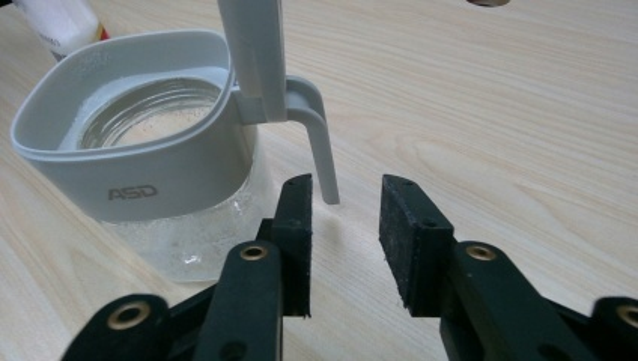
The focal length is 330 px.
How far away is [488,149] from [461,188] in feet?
0.140

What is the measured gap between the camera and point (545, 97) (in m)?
0.257

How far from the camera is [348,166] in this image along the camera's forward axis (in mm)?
225

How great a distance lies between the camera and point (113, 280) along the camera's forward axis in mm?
182

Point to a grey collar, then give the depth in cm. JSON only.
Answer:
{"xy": [128, 163], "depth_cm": 9.9}

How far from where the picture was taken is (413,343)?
0.153 m

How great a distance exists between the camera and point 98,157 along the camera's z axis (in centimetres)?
9.7

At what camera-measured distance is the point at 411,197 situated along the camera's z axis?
0.085 metres

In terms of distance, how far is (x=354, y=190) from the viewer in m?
0.212

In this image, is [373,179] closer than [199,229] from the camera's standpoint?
No

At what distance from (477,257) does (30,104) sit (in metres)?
0.148

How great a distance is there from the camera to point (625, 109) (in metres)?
0.242

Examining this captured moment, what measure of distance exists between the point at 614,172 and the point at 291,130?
0.711 feet

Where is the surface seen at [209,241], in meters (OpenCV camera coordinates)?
(-0.050, 0.028, 0.151)

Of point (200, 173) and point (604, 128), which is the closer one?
point (200, 173)

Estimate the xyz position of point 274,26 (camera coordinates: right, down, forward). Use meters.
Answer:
(-0.012, -0.044, 0.093)

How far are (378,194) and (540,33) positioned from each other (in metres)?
0.257

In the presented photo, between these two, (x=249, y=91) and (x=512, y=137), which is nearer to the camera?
(x=249, y=91)
